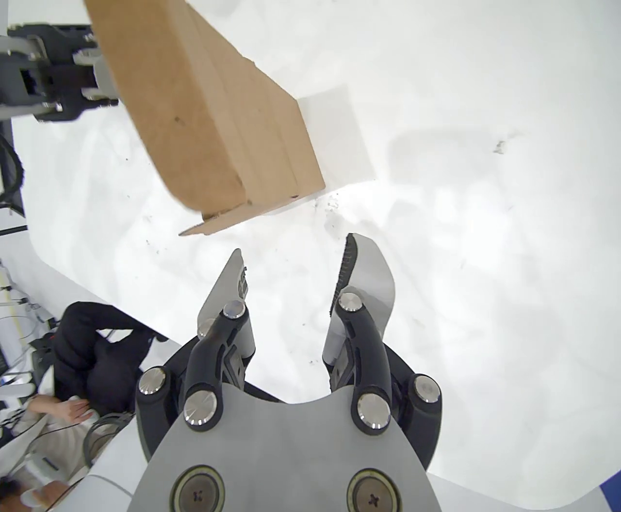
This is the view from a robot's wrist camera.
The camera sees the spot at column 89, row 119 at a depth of 29.9 cm.
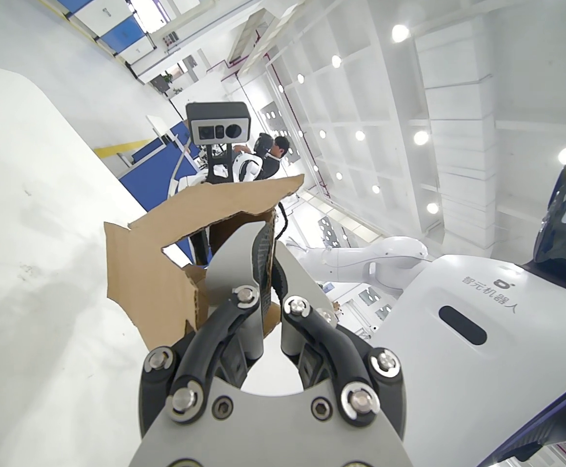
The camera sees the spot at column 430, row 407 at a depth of 29.8 cm.
